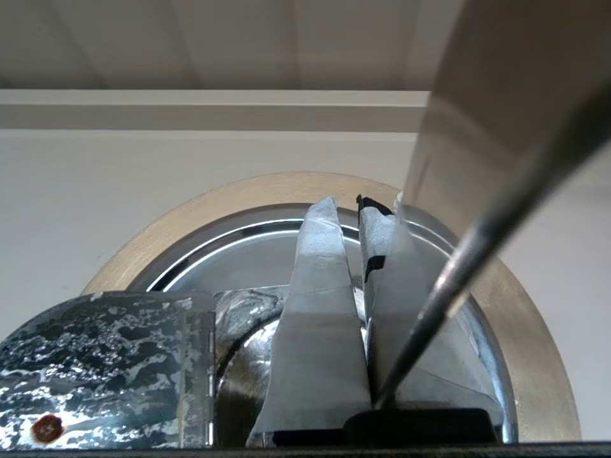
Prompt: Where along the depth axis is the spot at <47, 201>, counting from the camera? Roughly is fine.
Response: I'd say 0.30 m.

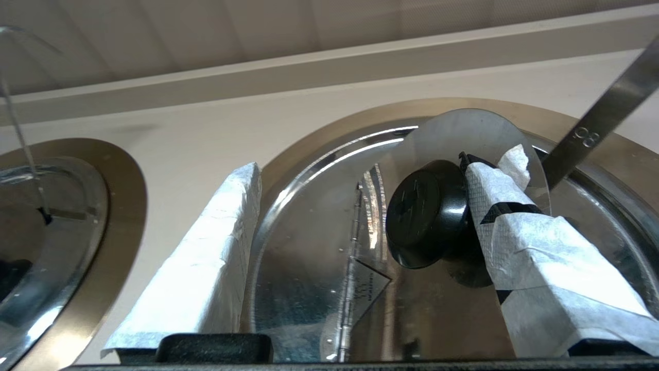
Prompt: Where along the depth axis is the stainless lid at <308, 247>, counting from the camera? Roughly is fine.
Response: I'd say 0.20 m.

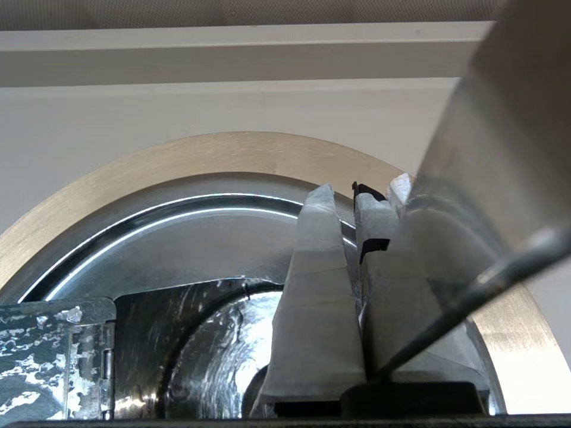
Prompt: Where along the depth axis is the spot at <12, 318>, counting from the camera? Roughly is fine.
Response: I'd say 0.16 m.

